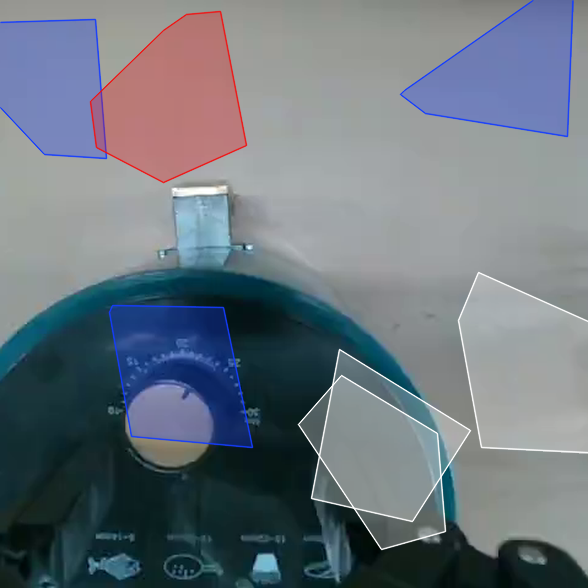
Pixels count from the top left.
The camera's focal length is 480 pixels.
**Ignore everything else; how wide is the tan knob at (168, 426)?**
~29 millimetres

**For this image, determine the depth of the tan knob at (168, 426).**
~161 millimetres

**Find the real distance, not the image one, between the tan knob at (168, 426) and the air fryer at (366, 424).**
~75 millimetres

